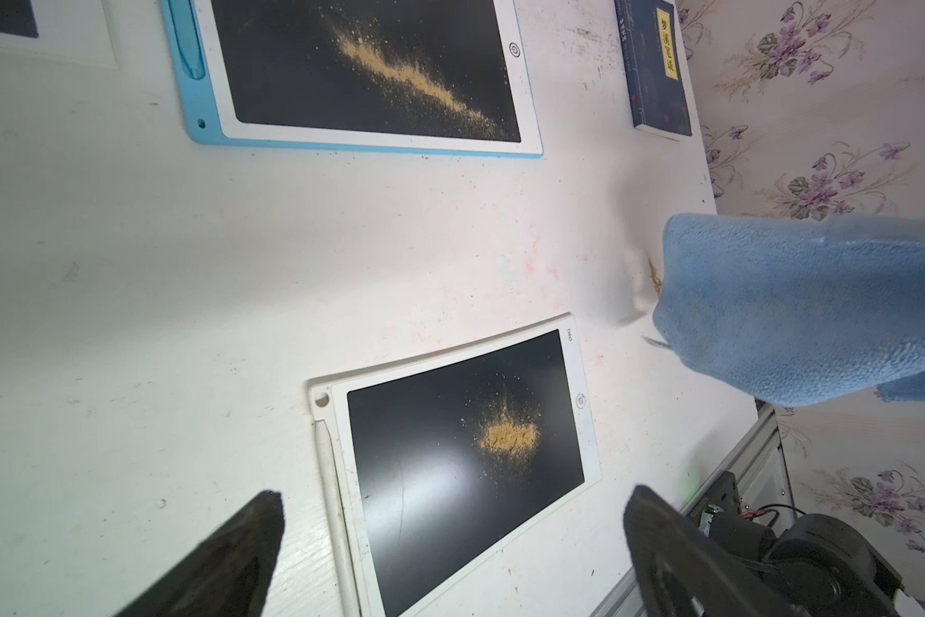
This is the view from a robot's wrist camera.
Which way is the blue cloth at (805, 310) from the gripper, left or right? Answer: Right, that's it.
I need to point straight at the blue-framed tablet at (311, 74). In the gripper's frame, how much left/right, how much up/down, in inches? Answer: You'd move 3.7 inches left and 4.4 inches up.
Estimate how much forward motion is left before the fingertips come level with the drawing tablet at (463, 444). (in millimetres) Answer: 131 millimetres ahead.
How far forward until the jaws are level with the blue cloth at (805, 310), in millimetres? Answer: 171 millimetres or so.
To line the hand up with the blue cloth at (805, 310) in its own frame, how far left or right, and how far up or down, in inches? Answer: Shift 10.4 inches right and 1.3 inches down.
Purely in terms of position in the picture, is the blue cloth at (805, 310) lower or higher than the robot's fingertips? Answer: In the picture, the blue cloth at (805, 310) appears higher than the robot's fingertips.
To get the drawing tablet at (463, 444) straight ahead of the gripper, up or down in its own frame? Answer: You'd move down.
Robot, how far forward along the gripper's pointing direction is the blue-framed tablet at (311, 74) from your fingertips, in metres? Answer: 0.206 metres.
